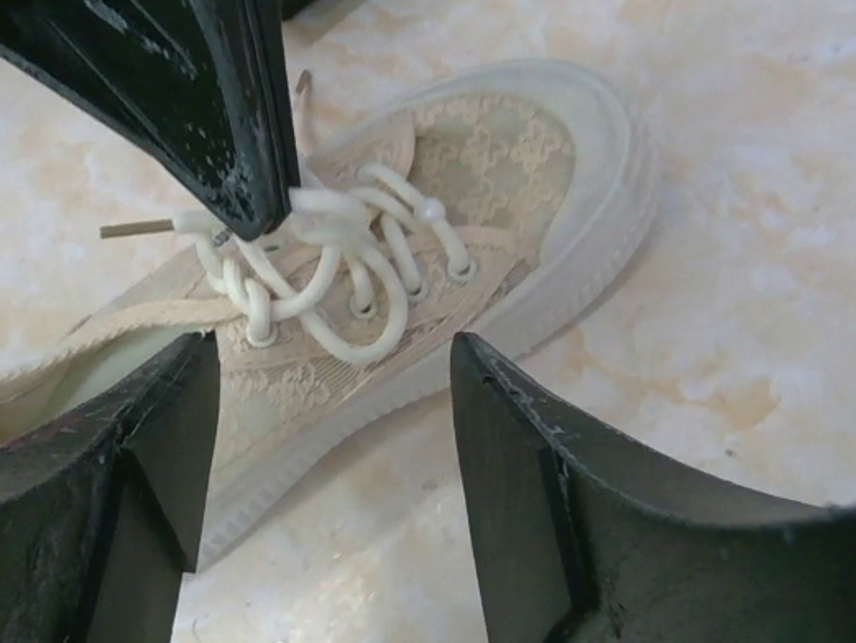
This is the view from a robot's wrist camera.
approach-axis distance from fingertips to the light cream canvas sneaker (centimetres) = 7
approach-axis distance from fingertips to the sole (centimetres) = 6
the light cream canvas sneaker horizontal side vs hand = right
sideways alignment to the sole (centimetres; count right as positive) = 8
